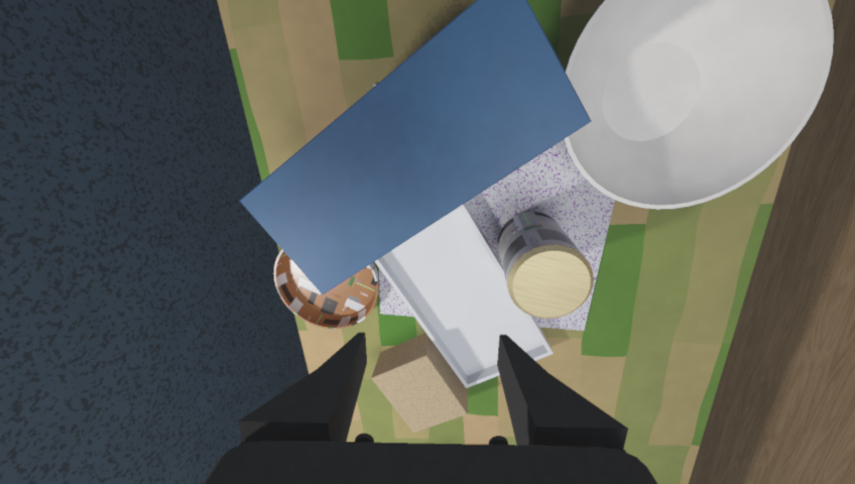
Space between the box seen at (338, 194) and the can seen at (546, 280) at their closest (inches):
3.1
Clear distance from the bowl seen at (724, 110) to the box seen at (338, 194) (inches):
0.2
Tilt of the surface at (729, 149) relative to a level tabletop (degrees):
50
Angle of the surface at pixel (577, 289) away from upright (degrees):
90
